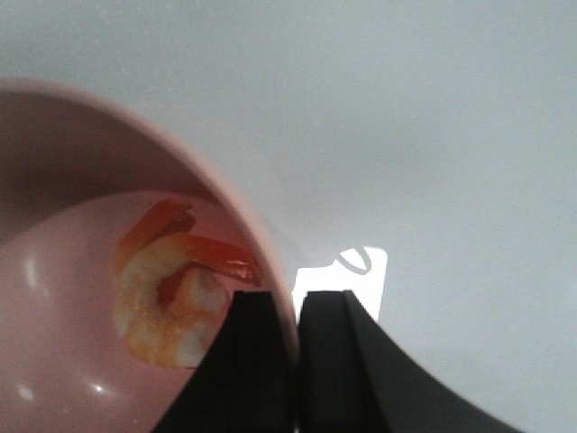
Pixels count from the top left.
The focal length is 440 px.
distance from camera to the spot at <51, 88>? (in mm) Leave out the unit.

168

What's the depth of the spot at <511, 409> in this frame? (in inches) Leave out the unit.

7.9

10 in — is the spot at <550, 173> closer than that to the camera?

Yes.

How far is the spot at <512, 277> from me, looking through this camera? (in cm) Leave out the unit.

19.0

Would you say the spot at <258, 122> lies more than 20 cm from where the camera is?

No.

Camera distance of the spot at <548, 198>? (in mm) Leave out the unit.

184

